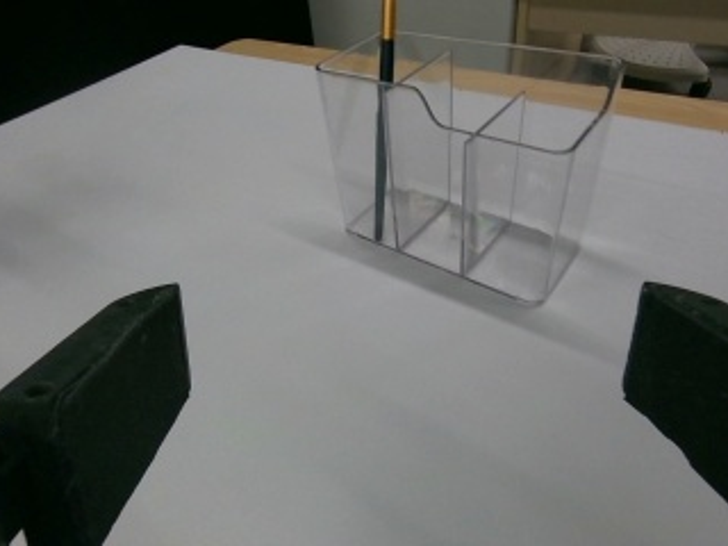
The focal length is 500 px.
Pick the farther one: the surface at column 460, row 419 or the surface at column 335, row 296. The surface at column 335, row 296
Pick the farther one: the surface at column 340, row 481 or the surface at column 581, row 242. The surface at column 581, row 242
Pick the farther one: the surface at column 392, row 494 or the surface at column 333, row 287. The surface at column 333, row 287
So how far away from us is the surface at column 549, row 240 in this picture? Around 0.213 m
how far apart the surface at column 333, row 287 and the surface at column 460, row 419 Around 0.102 m
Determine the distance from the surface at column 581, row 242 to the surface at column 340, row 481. Around 0.179 m
